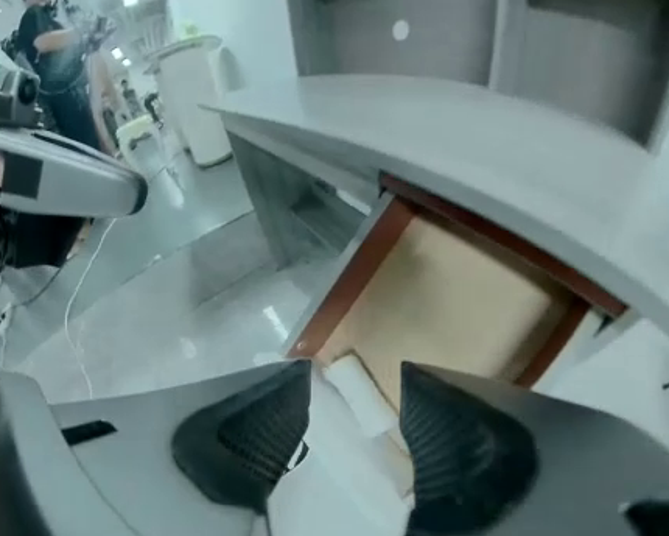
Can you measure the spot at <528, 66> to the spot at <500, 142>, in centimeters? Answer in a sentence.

The distance from the spot at <528, 66> to the spot at <500, 142> is 37.1 centimeters.

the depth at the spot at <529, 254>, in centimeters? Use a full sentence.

The distance from the camera to the spot at <529, 254> comes out to 10.2 centimeters.

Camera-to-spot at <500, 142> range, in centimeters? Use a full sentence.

The distance from the camera to the spot at <500, 142> comes out to 10.1 centimeters.

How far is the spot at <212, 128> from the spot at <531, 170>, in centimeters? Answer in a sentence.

The Euclidean distance from the spot at <212, 128> to the spot at <531, 170> measures 154.6 centimeters.

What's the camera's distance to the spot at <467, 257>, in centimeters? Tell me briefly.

The spot at <467, 257> is at a depth of 18.3 centimeters.

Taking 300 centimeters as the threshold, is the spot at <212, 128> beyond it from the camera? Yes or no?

no

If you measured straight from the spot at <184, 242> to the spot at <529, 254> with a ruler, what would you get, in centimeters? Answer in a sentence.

A straight line from the spot at <184, 242> to the spot at <529, 254> would be 94.7 centimeters long.

